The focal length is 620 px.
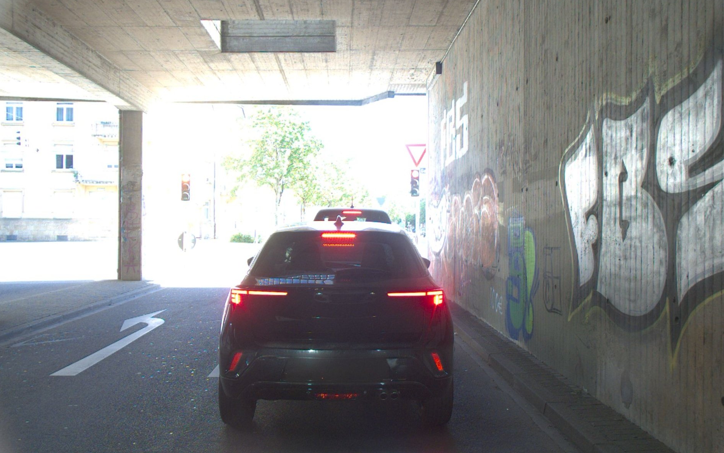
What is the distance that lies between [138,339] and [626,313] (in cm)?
604

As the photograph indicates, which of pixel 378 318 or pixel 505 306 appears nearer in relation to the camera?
pixel 378 318

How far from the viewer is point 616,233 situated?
16.5 feet

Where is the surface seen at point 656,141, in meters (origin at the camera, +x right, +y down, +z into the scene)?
(2.10, -0.58, 4.41)

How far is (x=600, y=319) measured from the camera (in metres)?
5.31

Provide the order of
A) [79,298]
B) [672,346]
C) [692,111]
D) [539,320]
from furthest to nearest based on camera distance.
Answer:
1. [79,298]
2. [539,320]
3. [672,346]
4. [692,111]

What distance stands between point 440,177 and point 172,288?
673 cm

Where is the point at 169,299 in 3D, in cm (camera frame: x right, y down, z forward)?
(-387, 140, 1256)

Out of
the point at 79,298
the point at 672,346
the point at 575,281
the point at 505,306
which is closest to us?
the point at 672,346

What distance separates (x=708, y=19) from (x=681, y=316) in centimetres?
179

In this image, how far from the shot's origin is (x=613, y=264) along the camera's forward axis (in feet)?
16.7

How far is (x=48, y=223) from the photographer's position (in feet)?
154

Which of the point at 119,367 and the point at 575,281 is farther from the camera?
the point at 119,367

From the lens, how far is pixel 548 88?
6.67 metres

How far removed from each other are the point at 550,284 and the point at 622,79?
2.39 m

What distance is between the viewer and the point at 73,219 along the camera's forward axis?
155ft

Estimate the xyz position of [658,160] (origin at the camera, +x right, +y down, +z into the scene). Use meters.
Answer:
(2.08, -0.44, 4.34)

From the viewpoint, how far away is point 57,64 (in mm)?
10925

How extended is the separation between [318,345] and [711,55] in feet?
9.86

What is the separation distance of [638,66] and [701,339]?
2.01 meters

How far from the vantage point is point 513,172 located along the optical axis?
799 centimetres

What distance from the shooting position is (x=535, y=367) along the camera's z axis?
21.1 ft

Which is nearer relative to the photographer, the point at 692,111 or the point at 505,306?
the point at 692,111
